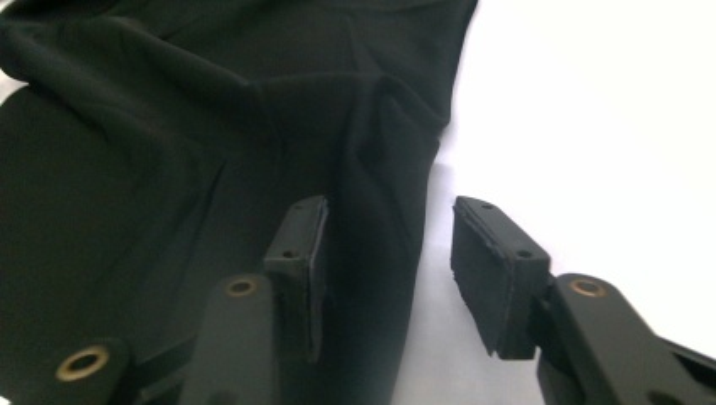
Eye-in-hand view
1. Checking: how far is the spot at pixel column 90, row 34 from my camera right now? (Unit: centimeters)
18.0 centimeters, roughly.
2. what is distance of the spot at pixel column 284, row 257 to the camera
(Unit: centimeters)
I'd estimate 7.0 centimeters.
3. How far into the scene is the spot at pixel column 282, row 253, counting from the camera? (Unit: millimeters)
Roughly 72 millimeters from the viewpoint.
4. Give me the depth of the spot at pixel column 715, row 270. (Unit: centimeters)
I'd estimate 11.7 centimeters.
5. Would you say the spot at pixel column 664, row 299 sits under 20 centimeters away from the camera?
Yes.
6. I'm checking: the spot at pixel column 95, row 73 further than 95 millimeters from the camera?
Yes.
